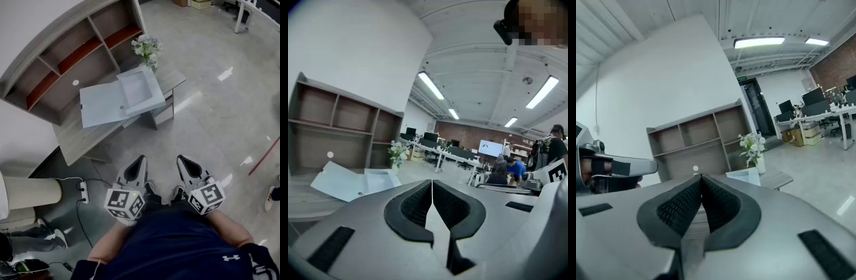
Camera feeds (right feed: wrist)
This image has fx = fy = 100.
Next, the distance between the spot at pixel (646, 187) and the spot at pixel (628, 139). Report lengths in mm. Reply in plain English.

From the spot at pixel (646, 187) to the spot at pixel (628, 139) it is 1267 mm.

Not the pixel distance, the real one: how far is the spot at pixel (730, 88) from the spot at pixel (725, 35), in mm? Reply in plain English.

Taking depth into account, the spot at pixel (730, 88) and the spot at pixel (725, 35) are 1682 mm apart.

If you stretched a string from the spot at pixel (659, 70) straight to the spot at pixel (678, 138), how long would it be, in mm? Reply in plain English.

In the real scene, the spot at pixel (659, 70) and the spot at pixel (678, 138) are separated by 827 mm, point to point.

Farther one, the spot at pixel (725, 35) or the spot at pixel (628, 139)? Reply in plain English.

Of the spot at pixel (725, 35) and the spot at pixel (628, 139), the camera is farther from the spot at pixel (725, 35).

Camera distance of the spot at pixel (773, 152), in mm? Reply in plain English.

The range from the camera to the spot at pixel (773, 152) is 3013 mm.

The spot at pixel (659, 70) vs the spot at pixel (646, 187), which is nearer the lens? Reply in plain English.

Looking at the spot at pixel (659, 70) and the spot at pixel (646, 187), what sits nearer the lens is the spot at pixel (646, 187).

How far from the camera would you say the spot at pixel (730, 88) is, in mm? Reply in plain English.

The camera sees the spot at pixel (730, 88) at a depth of 931 mm.

